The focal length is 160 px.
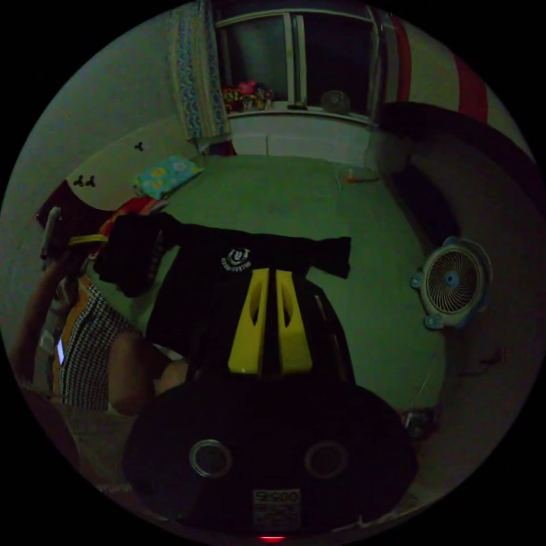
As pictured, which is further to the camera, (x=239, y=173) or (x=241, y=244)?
(x=239, y=173)

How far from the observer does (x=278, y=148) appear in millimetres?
1349

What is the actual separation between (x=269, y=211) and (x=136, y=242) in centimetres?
69.9

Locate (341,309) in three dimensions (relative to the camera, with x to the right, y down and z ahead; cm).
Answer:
(23.3, 11.1, 51.9)

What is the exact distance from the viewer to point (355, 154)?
46.53 inches

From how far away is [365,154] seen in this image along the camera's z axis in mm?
1150

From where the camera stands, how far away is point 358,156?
1.189 metres

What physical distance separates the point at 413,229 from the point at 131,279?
4.997ft

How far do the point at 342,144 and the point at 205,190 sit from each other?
134.8cm

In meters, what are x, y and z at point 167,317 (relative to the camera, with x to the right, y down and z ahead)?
(-0.424, 0.156, 0.541)

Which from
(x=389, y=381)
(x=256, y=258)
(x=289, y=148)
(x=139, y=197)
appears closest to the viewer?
(x=389, y=381)

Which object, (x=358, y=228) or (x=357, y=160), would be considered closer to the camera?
(x=358, y=228)

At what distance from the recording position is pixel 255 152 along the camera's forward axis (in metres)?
1.425

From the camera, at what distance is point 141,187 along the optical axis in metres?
0.896

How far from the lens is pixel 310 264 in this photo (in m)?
0.615

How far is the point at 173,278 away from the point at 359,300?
2.513ft

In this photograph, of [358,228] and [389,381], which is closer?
[389,381]

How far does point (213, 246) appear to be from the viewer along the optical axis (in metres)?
0.707

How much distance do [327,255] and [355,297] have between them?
19.6 cm

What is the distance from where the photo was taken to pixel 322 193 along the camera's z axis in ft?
3.012

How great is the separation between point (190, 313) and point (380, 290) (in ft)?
2.424

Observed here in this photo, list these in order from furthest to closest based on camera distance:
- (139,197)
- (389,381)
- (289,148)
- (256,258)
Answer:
(289,148) → (139,197) → (256,258) → (389,381)

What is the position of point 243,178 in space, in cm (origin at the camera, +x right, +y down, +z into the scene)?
(-24.0, -75.6, 108.1)
